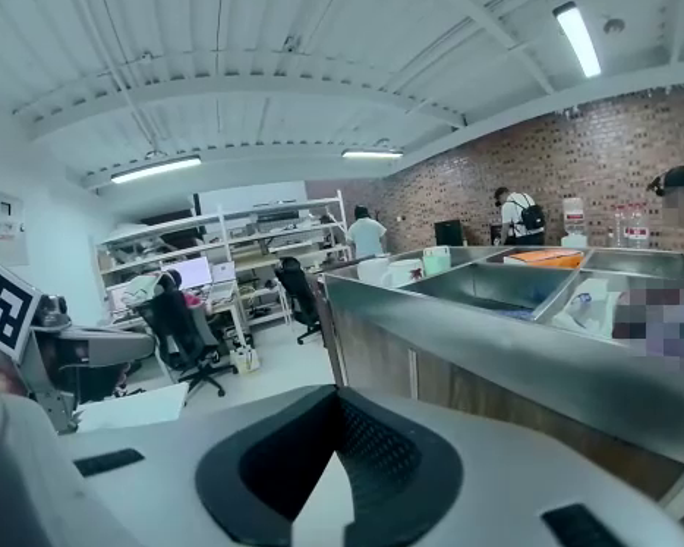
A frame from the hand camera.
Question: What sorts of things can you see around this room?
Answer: I can see office chairs, white shelves, a computer monitor, metal-edged bins, large water bottles, ceiling lights and a few people.

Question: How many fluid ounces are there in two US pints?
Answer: There are 32 US fluid ounces in two US pints.

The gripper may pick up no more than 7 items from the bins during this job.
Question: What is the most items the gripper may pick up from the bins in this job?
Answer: 7 items

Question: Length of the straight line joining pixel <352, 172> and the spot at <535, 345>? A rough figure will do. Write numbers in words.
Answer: four hundred fifty-nine centimetres

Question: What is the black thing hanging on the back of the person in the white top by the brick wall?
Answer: It is a black backpack.

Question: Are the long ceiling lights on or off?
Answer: They are on.

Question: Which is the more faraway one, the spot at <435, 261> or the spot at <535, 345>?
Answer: the spot at <435, 261>

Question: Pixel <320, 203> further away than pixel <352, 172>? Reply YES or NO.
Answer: NO

